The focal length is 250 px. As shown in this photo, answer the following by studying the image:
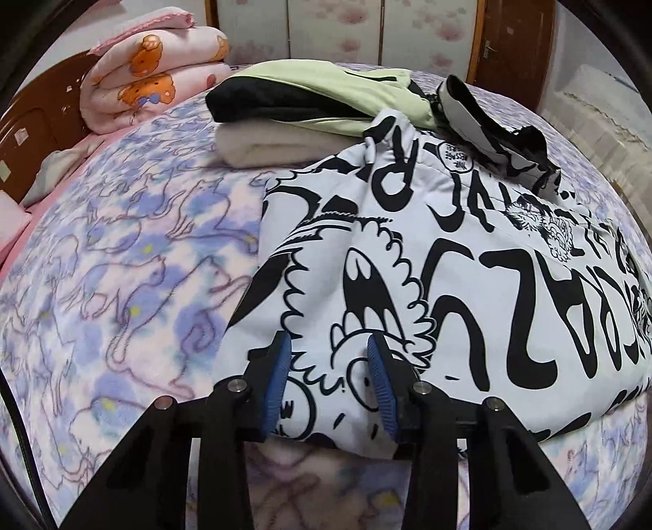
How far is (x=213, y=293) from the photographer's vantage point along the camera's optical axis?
0.175m

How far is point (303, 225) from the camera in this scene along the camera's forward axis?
16.3 centimetres

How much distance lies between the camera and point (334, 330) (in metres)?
0.127

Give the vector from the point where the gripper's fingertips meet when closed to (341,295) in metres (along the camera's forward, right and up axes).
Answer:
(0.009, 0.010, 0.025)

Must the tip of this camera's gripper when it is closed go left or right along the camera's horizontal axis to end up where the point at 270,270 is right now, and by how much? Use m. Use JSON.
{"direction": "left", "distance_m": 0.029}

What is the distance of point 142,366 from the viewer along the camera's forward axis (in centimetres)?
13.3

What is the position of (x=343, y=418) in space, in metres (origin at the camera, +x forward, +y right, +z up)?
(0.094, 0.008, -0.060)

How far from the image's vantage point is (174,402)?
6.3 centimetres

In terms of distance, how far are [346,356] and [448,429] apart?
0.068 m

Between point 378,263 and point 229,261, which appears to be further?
point 229,261

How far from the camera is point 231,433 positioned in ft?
0.176

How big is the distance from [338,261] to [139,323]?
0.157 meters

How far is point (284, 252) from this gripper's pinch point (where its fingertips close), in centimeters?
5.5

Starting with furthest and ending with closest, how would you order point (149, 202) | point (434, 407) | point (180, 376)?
point (149, 202) > point (180, 376) > point (434, 407)

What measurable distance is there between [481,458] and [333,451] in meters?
0.082

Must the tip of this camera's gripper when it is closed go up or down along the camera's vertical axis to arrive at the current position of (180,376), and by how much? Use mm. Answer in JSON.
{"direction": "down", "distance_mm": 29}

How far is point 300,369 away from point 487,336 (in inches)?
4.42

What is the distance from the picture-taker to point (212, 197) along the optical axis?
245 millimetres

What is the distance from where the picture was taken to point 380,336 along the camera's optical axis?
11.2cm

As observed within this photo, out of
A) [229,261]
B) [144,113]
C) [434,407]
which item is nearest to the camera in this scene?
[434,407]

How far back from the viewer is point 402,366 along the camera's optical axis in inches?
3.46

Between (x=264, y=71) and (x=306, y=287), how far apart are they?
0.283 m

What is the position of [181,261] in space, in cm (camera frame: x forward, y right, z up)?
(19.1, -12.4, 1.4)

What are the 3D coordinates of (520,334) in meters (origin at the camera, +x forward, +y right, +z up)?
(0.123, 0.127, -0.037)

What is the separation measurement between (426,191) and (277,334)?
0.175m

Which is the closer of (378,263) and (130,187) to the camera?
(378,263)

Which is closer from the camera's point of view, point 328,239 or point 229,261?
point 328,239
